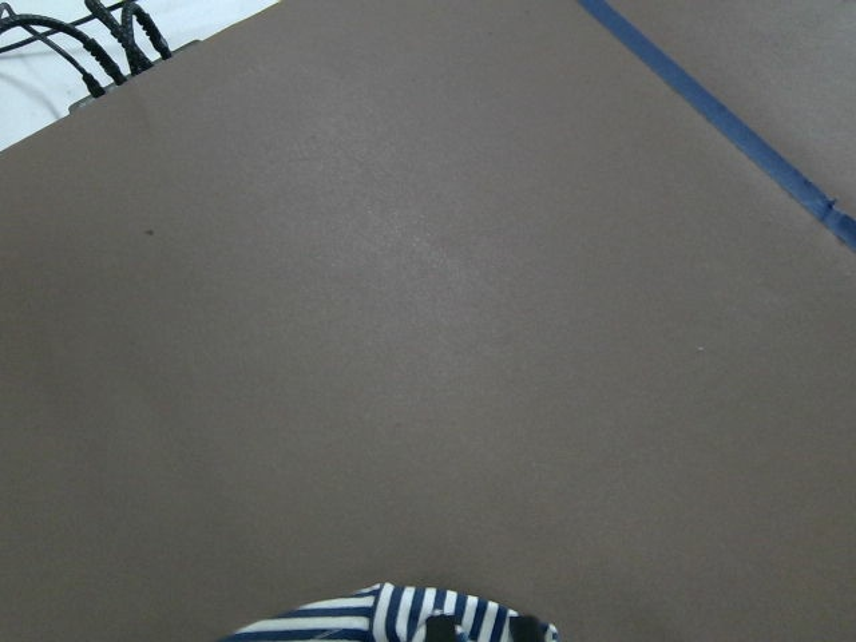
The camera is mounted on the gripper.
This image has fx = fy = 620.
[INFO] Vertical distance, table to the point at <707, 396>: 0.0 centimeters
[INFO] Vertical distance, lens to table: 20.8 centimeters
